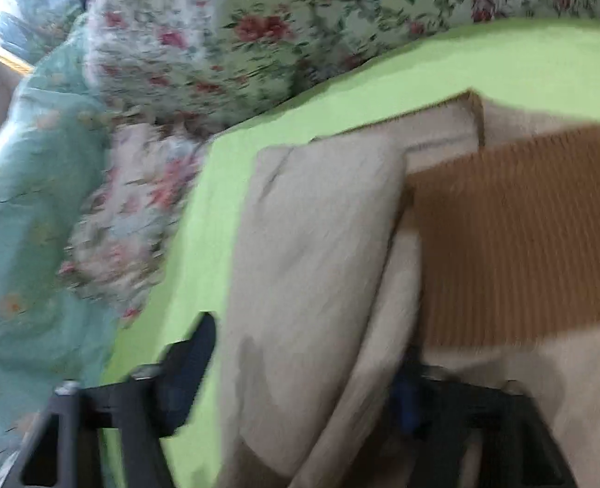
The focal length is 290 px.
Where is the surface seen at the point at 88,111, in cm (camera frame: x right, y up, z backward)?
(-45.0, 28.5, -43.4)

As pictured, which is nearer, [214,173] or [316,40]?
[316,40]

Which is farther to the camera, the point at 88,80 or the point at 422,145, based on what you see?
the point at 88,80

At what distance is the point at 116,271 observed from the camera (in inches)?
18.76

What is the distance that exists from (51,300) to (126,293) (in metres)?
0.199

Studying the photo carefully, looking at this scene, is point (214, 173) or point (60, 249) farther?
point (60, 249)

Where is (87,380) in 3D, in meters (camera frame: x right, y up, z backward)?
(-0.496, -0.325, -0.471)

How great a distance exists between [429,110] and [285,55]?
0.179 metres

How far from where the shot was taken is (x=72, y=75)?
411 millimetres

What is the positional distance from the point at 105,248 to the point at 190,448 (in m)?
0.413

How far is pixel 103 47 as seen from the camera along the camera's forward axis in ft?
0.947

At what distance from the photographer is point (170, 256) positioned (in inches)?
18.02

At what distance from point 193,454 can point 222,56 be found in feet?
1.369

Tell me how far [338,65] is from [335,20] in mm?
57

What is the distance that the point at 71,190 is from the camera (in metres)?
0.447

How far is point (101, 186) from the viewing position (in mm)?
481

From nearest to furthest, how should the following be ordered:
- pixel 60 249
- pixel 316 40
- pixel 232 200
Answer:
pixel 316 40 → pixel 232 200 → pixel 60 249

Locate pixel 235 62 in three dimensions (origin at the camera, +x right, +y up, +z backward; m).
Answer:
(-0.069, 0.197, -0.259)

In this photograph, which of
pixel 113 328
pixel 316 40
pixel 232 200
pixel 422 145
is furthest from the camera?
pixel 113 328

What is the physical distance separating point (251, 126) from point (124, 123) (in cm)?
32.9

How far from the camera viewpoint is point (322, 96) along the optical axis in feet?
0.843

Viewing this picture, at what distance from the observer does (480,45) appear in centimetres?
13.7

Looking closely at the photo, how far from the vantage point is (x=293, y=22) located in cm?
20.9
